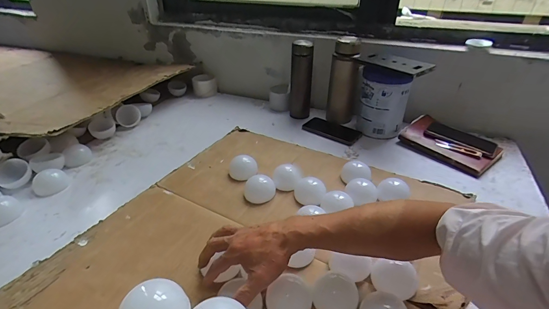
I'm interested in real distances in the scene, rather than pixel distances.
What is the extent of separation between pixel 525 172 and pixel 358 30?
566 mm

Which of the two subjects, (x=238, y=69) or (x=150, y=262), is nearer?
(x=150, y=262)

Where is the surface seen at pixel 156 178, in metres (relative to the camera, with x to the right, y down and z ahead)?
(-0.271, 0.056, 0.696)

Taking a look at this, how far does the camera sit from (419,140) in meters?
0.792

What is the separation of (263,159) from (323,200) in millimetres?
215

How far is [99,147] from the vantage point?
2.664ft

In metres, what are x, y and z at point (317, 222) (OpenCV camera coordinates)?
(0.057, 0.090, 0.402)

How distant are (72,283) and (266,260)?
1.045 feet

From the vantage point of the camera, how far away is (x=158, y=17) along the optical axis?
3.729 feet

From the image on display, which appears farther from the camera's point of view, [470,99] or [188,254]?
[470,99]

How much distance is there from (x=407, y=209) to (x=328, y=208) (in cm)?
21.4

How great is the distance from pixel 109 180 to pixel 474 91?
970 millimetres

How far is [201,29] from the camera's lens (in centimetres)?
106.4

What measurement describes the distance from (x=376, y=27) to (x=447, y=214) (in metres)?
0.679

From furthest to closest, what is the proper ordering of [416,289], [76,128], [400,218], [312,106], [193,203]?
[312,106]
[76,128]
[193,203]
[416,289]
[400,218]

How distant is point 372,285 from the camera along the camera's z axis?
18.38 inches

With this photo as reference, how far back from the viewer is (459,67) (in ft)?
2.627

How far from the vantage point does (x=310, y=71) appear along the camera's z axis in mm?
887

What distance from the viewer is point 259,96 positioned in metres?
1.084

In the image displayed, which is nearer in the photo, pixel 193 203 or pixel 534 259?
pixel 534 259

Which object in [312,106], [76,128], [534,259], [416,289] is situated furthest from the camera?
[312,106]

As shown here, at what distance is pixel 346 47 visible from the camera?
81.2 centimetres

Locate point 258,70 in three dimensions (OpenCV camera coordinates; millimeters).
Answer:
(-56, -289, 1040)
